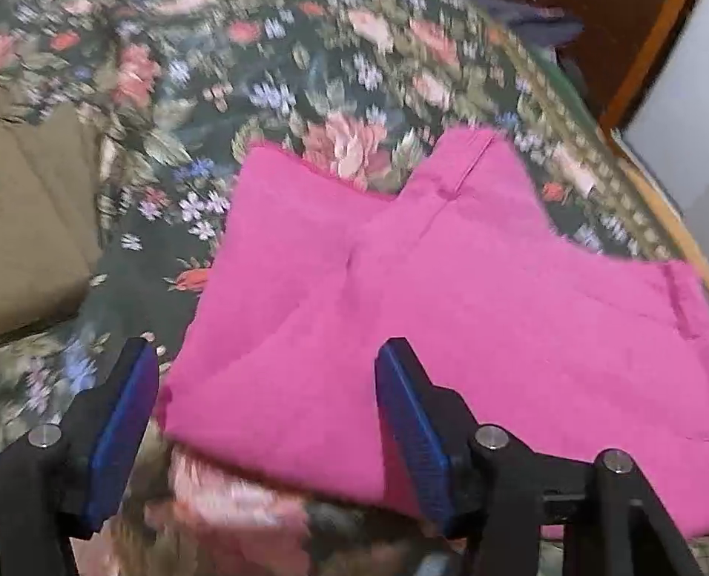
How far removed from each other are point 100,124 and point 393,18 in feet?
0.837

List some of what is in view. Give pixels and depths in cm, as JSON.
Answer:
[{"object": "flowered bedspread", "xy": [191, 52], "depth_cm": 26.5}]

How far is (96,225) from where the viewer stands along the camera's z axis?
210mm

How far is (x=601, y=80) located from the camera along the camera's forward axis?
67.21 inches

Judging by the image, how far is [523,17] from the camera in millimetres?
1267

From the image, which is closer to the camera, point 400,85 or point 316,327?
point 316,327

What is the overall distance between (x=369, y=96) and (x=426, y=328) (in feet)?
0.677

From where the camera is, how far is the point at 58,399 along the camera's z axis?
6.06 inches

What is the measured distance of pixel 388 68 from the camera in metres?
0.312

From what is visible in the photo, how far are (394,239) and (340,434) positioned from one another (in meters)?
0.070

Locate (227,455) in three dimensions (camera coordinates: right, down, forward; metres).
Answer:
(-0.037, 0.052, 0.129)

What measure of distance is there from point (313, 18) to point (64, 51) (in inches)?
9.16

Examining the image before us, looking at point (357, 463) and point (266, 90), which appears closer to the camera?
point (357, 463)

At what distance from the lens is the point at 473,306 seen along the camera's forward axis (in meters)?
0.149

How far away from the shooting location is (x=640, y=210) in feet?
1.186

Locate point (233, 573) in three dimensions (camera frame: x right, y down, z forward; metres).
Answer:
(-0.033, 0.094, 0.123)

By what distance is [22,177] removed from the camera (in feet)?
0.659

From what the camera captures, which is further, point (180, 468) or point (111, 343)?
point (111, 343)
